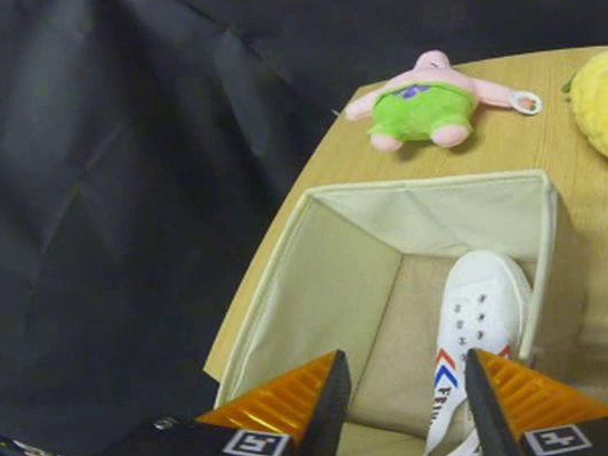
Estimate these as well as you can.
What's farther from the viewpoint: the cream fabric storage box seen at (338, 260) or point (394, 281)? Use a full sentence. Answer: Out of the cream fabric storage box seen at (338, 260) and point (394, 281), the one further from the camera is point (394, 281).
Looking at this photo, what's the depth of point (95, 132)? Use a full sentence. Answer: The camera is separated from point (95, 132) by 83.0 cm.
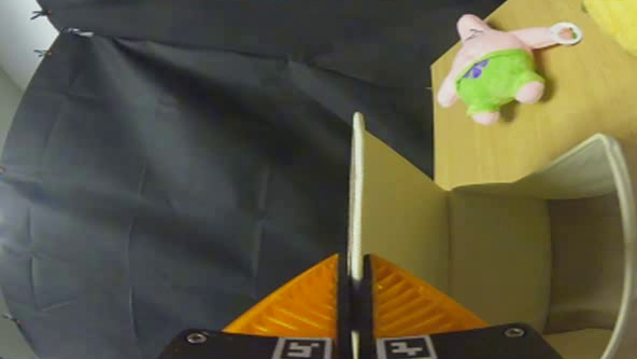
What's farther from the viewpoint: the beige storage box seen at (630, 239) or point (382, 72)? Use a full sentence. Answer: Out of the beige storage box seen at (630, 239) and point (382, 72), the one further from the camera is point (382, 72).
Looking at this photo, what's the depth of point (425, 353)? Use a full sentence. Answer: The camera is separated from point (425, 353) by 7.4 cm.
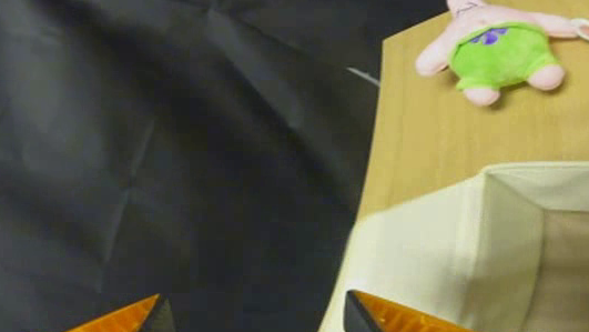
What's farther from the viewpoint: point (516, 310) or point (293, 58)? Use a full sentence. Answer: Out of point (516, 310) and point (293, 58), the one further from the camera is point (293, 58).
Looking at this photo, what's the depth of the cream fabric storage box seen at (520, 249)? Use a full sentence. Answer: The camera is separated from the cream fabric storage box seen at (520, 249) by 26.5 cm.
